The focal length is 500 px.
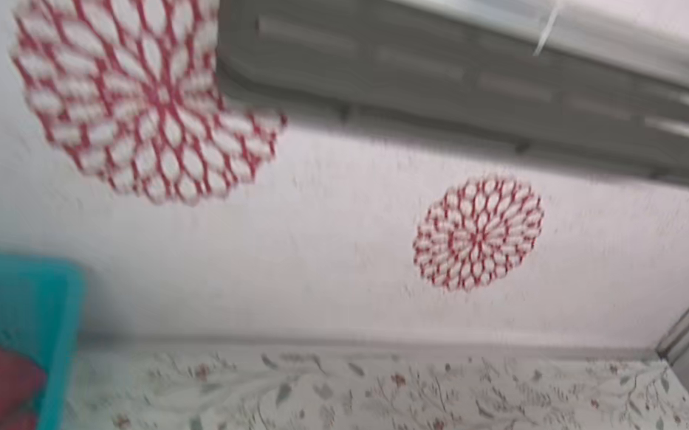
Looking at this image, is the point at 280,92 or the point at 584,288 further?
the point at 584,288

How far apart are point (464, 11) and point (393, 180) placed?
0.574 ft

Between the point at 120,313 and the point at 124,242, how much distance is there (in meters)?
0.096

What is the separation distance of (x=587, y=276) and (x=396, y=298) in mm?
278

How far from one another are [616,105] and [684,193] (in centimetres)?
25.3

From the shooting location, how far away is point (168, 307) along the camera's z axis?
58.8cm

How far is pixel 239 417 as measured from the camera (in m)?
0.526

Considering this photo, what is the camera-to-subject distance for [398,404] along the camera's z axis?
57.4cm

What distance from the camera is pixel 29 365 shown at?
0.512 m

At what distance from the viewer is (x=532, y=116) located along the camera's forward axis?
0.414 m

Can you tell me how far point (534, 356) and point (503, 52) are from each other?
0.437 meters

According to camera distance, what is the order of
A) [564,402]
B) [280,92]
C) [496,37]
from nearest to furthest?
1. [280,92]
2. [496,37]
3. [564,402]

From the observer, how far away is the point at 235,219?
538 millimetres

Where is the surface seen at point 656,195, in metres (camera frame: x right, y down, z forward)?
(0.397, -0.023, 0.596)

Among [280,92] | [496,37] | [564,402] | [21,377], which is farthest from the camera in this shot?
[564,402]

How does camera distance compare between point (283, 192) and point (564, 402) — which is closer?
point (283, 192)

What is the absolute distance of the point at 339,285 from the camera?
60.8 cm

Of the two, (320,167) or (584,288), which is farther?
(584,288)

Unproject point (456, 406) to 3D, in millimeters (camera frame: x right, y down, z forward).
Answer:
(140, 227, 589)

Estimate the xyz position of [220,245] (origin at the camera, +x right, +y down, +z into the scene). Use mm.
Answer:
(-128, 34, 552)

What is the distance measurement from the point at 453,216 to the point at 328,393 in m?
0.243

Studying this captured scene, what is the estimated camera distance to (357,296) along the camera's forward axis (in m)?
0.622

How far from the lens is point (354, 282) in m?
0.609
